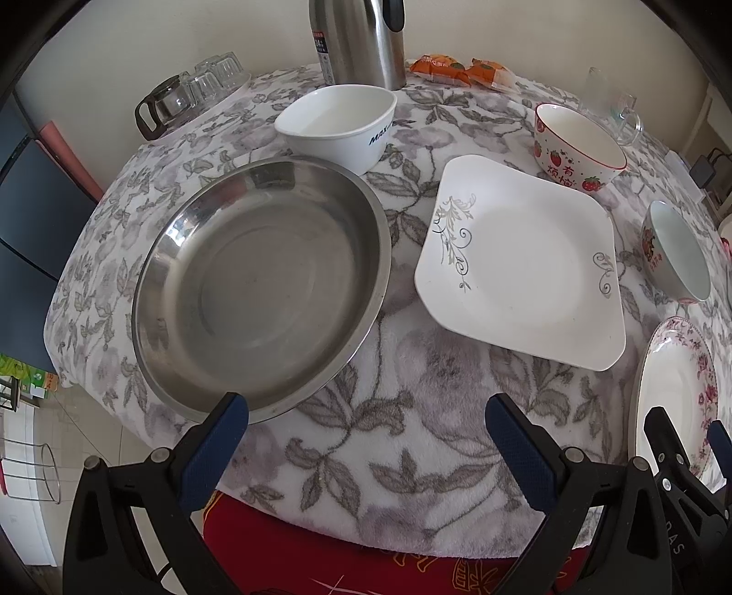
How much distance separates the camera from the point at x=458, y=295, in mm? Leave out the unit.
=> 179
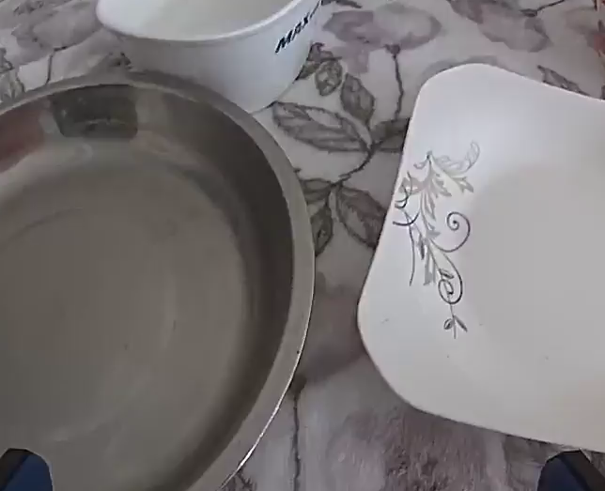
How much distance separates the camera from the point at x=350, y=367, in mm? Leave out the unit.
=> 213
